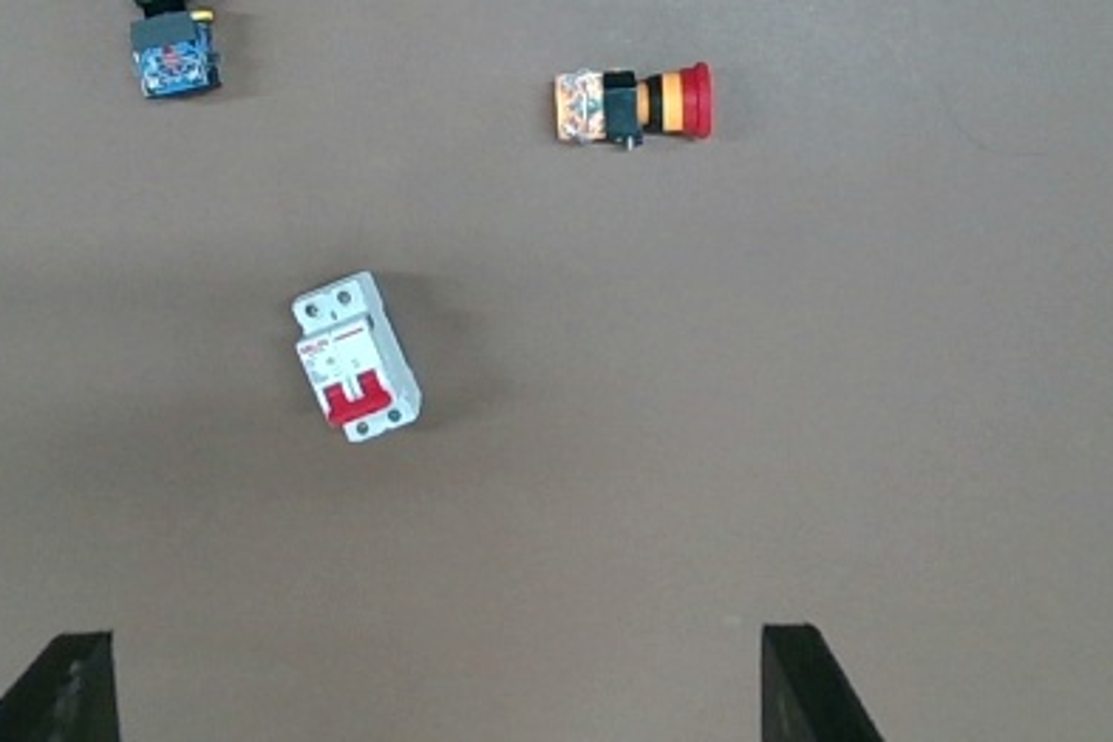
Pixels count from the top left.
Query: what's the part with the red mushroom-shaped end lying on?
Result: a plain grey-brown surface
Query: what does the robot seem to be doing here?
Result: It looks like the open gripper is about to pick up parts from the surface.
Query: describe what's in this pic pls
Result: A wrist-camera view of a plain grey-brown surface with a few electrical parts spread out on it and two dark gripper fingers at the bottom edge.
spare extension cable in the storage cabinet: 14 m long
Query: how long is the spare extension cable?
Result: The spare extension cable is 14 m long.
